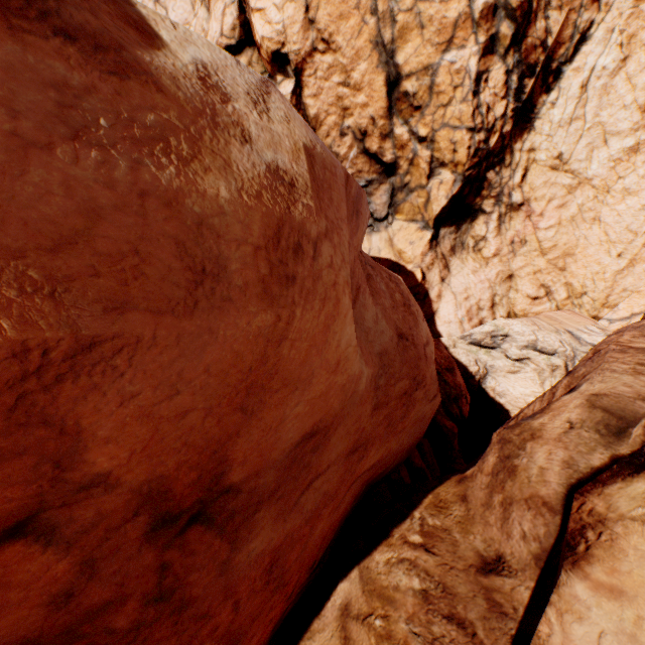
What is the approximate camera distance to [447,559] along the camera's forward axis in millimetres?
4969

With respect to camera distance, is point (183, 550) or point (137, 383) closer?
point (137, 383)

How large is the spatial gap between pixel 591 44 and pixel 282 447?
2554 cm

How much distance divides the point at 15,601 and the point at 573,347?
21743 mm

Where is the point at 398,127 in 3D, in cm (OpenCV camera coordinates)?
(439, -1124, 1859)

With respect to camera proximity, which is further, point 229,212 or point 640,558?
point 640,558

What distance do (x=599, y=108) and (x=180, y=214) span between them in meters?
25.7

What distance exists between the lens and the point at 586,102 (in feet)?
59.1

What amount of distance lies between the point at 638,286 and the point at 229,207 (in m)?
26.8

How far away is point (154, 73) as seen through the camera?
1849 millimetres

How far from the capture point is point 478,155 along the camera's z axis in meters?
18.0

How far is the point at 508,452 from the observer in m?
5.93

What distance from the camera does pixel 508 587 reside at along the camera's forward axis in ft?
14.5

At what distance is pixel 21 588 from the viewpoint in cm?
191

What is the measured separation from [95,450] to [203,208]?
148cm

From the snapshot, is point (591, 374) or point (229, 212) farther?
point (591, 374)

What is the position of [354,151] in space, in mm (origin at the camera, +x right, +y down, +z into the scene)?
(2010, -10817, 20422)

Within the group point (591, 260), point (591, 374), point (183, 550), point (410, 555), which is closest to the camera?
point (183, 550)

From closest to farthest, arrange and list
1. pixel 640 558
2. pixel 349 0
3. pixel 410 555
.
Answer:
pixel 640 558 → pixel 410 555 → pixel 349 0

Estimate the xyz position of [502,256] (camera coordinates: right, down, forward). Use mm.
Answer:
(11505, -4222, 20625)

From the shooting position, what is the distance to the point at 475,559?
194 inches

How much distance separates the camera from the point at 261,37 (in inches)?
731

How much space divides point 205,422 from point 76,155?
1.75 metres
